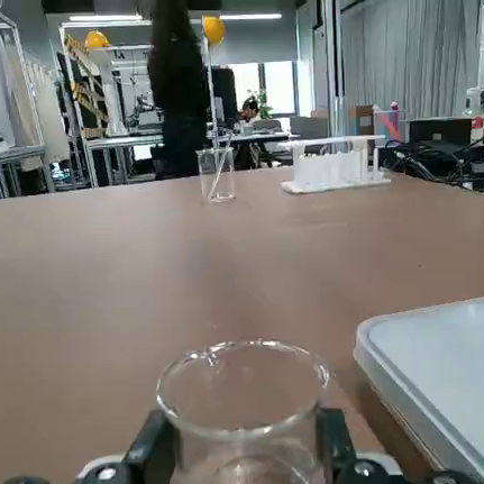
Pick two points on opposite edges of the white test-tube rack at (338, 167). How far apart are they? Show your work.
Real span ≈ 18.7 cm
Edge pixels: (293, 166), (378, 159)
Span in the image = √((378 - 293)² + (166 - 159)²) = 85 px
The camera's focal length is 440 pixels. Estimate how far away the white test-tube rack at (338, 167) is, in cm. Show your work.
Depth = focal length · real span / span in the image = 440 · 18.7 / 85 = 96.8 cm
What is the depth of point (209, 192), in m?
0.890
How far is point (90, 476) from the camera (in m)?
0.105
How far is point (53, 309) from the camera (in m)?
0.404
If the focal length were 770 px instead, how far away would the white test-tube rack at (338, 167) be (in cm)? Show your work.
Depth = focal length · real span / span in the image = 770 · 18.7 / 85 = 169.4 cm
